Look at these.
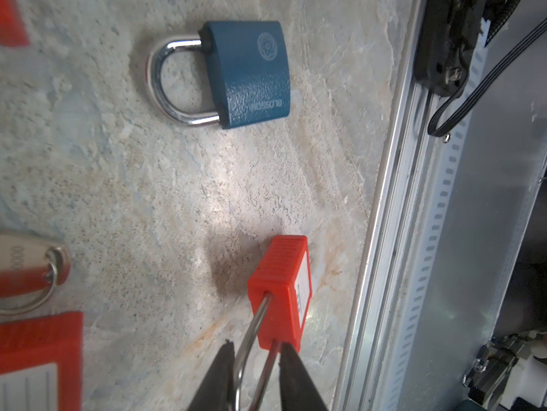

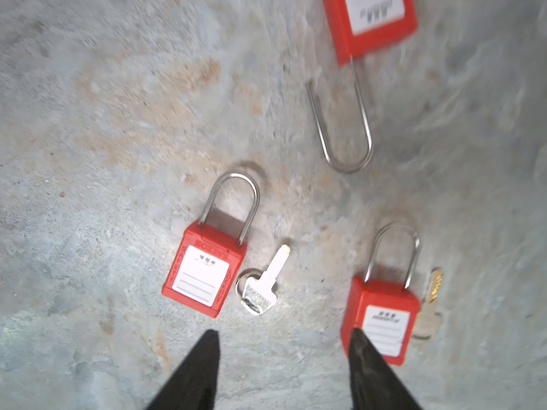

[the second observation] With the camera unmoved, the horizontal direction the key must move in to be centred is left.
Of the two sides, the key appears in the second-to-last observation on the left.
